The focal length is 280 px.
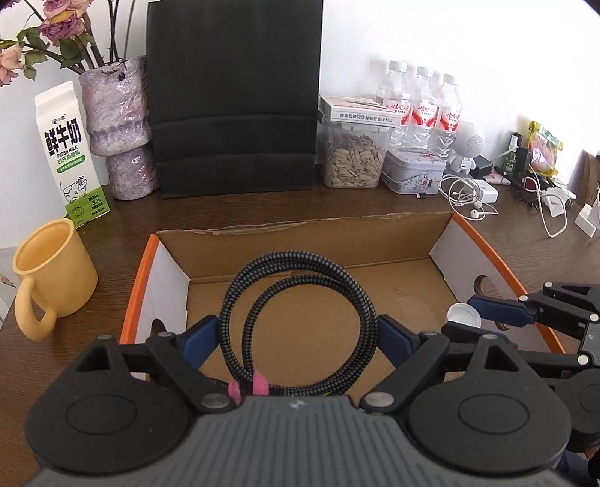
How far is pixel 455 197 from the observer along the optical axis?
1.529 ft

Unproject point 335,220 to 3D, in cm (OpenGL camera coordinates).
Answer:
(3.6, 2.9, -26.7)

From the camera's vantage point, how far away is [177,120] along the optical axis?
1.164 feet

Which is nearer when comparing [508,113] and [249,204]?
[249,204]

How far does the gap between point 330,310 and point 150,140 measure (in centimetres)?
36.9

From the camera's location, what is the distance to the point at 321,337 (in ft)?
0.797

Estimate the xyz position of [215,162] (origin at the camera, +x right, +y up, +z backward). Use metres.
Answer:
(-0.128, 0.136, -0.404)

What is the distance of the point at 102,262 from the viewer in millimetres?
303

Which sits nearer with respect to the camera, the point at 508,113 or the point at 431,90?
the point at 431,90

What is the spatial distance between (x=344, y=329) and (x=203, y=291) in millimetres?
147

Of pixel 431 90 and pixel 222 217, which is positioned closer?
pixel 222 217

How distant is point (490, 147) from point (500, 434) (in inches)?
29.59

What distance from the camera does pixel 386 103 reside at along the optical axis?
440 mm

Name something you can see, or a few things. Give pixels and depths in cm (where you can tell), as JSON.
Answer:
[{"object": "coiled cable", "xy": [300, 318]}, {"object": "open cardboard box", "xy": [300, 232], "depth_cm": 27.2}, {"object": "counter", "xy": [124, 225], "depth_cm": 36.6}]

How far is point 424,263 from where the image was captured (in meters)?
0.321

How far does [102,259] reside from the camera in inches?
12.15

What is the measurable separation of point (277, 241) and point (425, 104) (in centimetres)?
41.2

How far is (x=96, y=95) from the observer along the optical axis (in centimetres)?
28.1
